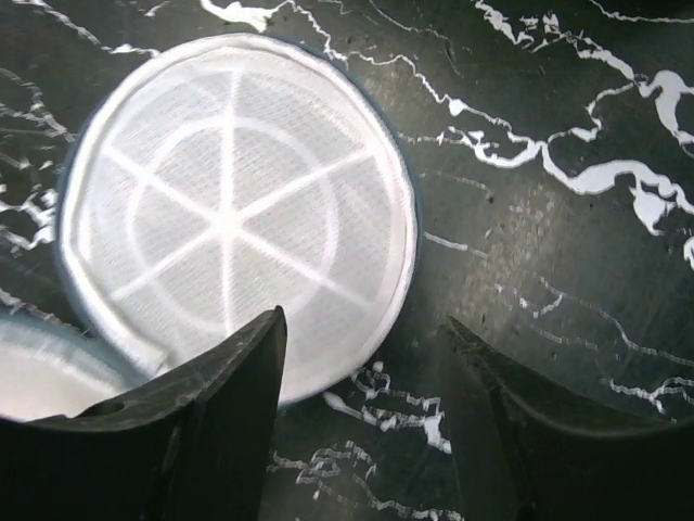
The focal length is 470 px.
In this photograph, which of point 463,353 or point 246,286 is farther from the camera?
point 246,286

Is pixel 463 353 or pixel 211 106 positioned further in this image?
pixel 211 106

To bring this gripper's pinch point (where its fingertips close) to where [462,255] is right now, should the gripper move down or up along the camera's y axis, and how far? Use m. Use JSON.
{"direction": "up", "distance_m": 0.022}

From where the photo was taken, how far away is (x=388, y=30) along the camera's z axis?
205mm

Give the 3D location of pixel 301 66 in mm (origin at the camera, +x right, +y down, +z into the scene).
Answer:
(-19, -84, 204)

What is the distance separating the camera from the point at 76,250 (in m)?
0.211

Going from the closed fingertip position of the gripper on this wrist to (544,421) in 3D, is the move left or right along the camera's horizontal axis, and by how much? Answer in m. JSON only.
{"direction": "right", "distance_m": 0.023}

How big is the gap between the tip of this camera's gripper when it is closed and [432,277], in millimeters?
74

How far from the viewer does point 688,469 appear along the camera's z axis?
0.118 feet

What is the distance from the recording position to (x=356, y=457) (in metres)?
0.224

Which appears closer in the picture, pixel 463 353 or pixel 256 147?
pixel 463 353

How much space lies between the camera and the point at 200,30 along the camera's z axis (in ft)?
0.694

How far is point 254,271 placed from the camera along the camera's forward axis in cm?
19.9

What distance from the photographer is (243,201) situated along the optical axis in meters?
0.197

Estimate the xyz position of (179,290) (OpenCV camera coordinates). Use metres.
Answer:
(-0.071, 0.013, 0.202)

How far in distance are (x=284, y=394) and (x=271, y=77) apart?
0.457 feet

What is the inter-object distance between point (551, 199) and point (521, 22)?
3.05 inches

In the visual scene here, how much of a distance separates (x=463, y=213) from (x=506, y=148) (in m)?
0.034

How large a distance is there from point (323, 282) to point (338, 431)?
7.7 cm

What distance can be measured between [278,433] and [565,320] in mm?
145

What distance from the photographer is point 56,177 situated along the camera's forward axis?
0.224 meters

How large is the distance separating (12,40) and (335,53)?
149 millimetres

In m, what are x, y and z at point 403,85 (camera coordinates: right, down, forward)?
(0.025, -0.077, 0.206)

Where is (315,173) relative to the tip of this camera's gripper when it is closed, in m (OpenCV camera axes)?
(-0.017, -0.057, 0.048)

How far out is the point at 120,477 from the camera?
0.055 m
